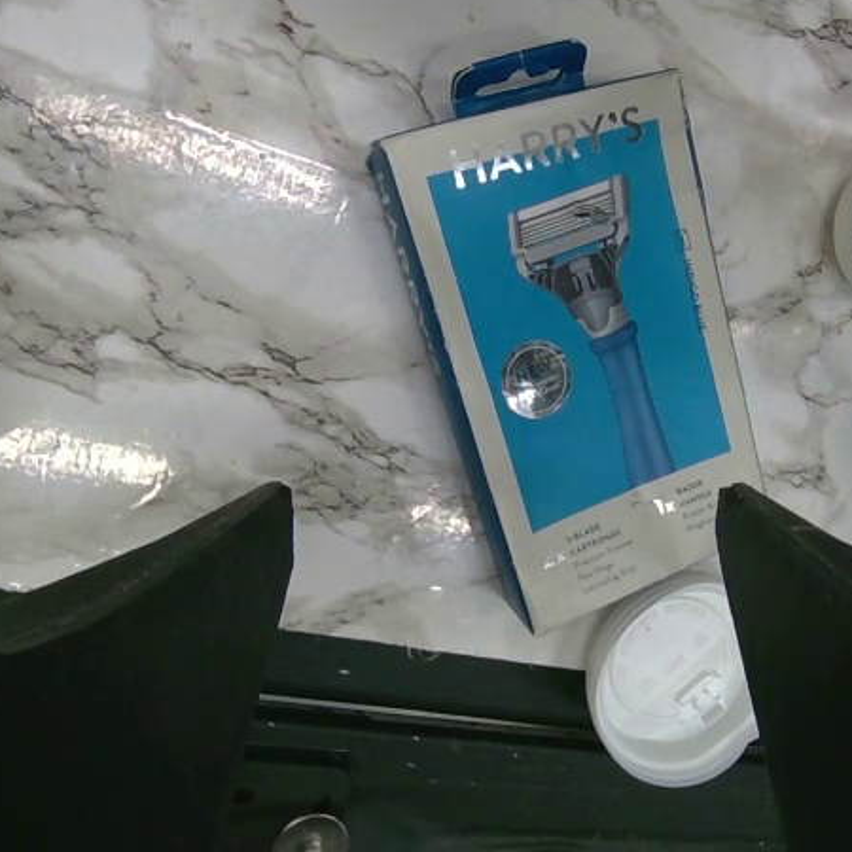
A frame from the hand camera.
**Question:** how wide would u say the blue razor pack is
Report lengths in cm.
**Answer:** Probably around 11.5 centimetres.

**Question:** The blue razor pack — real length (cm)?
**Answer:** Around 20.3 centimetres, longest side.

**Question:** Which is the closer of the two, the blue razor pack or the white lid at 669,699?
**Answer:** The blue razor pack is nearer.

